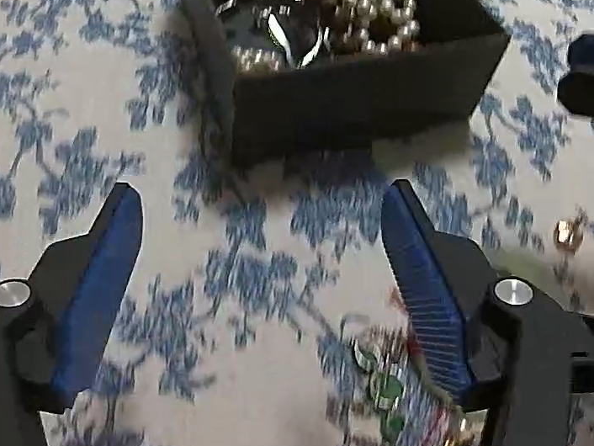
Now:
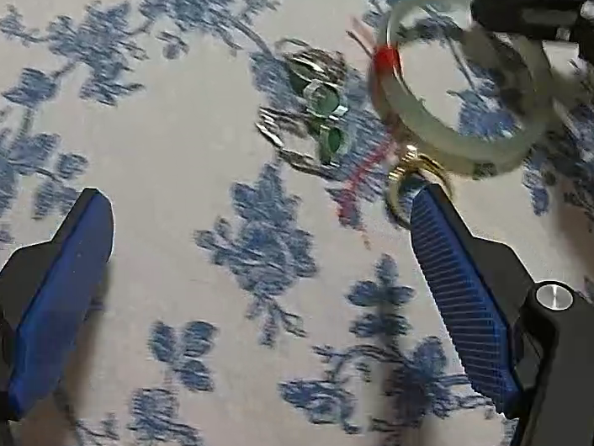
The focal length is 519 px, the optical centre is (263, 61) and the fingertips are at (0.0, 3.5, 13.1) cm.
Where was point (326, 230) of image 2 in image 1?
out of view
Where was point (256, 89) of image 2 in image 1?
[323, 377]
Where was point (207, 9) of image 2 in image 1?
[270, 287]
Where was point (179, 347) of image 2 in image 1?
out of view
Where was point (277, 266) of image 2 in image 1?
out of view
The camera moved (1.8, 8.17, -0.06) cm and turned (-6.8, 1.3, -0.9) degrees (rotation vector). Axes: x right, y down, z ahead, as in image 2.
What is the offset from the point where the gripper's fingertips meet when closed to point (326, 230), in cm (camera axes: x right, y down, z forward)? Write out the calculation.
In image 1: out of view, so can't triangulate
Estimated depth: about 14.0 cm
Right of the camera: about 1.8 cm
Down from the camera: about 4.7 cm
From the fingertips = (right, down, depth) - fingertips = (1.8, 4.7, 14.0) - (0.0, 3.5, 13.1) = (1.8, 1.2, 0.9) cm
Would the fingertips close on that exact spot? maybe
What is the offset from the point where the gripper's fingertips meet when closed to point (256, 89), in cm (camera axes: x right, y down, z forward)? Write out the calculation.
In image 1: (323, 377)
Lens distortion: too large to triangulate
Estimated depth: about 17.0 cm
Right of the camera = (x - centre x) * depth / focal length = (256 - 263) * 17.0 / 519 = -0.2 cm
Down from the camera = (y - centre y) * depth / focal length = (89 - 61) * 17.0 / 519 = 0.9 cm
From the fingertips = (right, down, depth) - fingertips = (-0.2, 0.9, 17.0) - (0.0, 3.5, 13.1) = (-0.2, -2.6, 3.9) cm
Would the fingertips close on that exact spot? no
